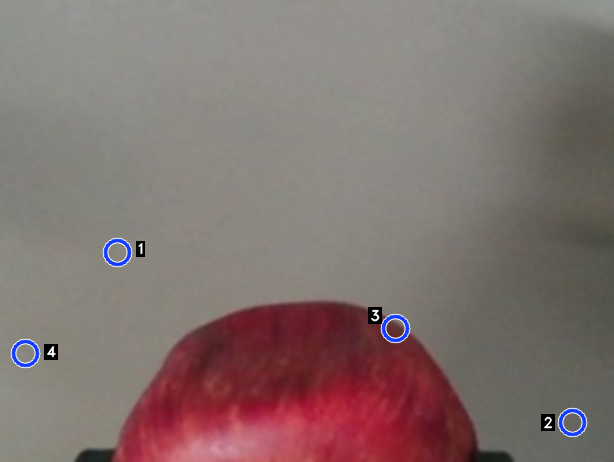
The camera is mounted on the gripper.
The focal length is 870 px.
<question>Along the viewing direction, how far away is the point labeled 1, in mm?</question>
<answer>about 500 mm</answer>
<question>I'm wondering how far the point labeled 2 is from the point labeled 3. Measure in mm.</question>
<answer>about 375 mm</answer>
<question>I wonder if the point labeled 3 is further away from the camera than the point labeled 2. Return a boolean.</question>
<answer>false</answer>
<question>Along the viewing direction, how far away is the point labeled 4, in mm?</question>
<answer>about 526 mm</answer>
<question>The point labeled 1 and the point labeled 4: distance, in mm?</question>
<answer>about 89 mm</answer>
